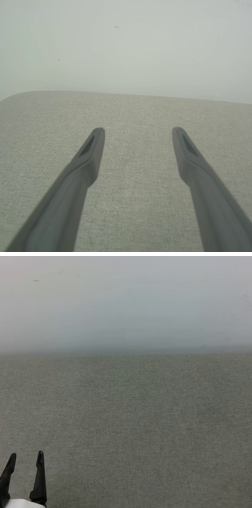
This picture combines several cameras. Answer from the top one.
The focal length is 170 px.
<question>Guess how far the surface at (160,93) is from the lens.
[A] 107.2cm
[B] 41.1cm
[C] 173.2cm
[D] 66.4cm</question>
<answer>D</answer>
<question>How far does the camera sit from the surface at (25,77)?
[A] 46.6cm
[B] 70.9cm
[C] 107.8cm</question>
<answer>B</answer>
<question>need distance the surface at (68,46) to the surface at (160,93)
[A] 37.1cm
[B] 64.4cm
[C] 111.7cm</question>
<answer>A</answer>
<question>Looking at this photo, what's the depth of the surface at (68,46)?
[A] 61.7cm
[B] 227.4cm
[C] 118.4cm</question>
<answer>A</answer>
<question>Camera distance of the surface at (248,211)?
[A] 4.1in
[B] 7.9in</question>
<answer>B</answer>
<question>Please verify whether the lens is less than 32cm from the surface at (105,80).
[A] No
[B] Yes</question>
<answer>A</answer>
